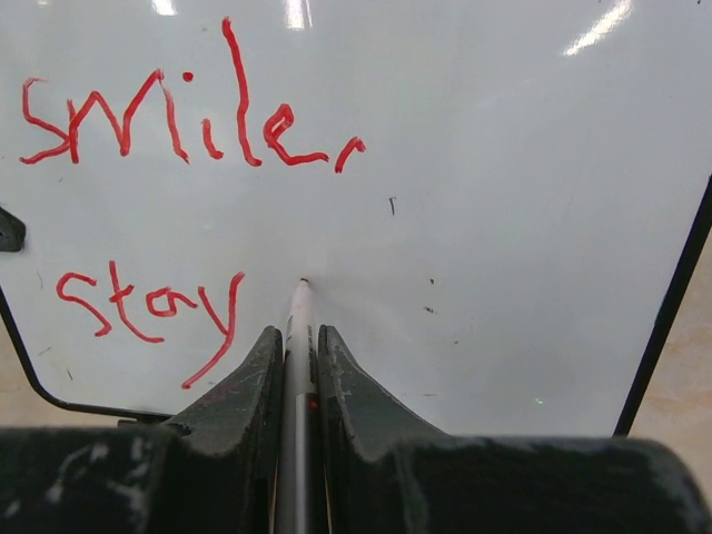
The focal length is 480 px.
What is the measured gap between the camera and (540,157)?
0.558ft

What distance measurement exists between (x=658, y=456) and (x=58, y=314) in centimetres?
25.4

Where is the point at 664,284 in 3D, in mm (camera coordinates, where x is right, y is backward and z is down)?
(116, -190, 7)

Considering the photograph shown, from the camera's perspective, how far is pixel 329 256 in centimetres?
19.5

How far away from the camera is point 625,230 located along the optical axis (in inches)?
7.11

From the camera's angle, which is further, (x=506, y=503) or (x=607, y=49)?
(x=607, y=49)

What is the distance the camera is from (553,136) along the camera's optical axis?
6.55 inches

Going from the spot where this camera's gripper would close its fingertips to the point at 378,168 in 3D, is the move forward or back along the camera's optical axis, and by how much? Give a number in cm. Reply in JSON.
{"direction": "forward", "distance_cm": 2.9}

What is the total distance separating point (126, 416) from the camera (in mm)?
252

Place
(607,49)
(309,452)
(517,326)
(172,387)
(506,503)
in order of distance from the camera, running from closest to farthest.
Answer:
(506,503) → (309,452) → (607,49) → (517,326) → (172,387)

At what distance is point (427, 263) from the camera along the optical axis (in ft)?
0.633

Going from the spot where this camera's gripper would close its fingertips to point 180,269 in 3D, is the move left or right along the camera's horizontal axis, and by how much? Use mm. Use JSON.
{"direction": "left", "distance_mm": 61}

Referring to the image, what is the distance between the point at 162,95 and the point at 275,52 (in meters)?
0.045

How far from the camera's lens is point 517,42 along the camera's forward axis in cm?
15.4

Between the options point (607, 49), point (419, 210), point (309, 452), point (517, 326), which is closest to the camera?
point (309, 452)

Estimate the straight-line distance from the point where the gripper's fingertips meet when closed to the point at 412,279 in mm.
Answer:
65

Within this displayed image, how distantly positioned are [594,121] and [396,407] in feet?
0.417

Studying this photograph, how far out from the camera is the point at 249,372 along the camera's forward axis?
0.100 metres

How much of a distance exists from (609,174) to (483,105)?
1.97 inches

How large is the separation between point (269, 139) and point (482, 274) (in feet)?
0.318

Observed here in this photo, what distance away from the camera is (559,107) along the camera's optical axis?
0.162 metres

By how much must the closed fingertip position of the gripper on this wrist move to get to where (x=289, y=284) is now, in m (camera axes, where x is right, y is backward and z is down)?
(-0.012, -0.056, -0.014)

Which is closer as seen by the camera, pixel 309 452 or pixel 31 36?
pixel 309 452

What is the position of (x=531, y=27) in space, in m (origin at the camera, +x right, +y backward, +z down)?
(0.053, -0.151, -0.073)

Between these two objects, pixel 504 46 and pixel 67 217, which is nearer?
pixel 504 46

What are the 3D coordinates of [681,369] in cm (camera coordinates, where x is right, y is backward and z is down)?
(17.9, -27.9, 5.7)

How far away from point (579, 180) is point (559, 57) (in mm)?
42
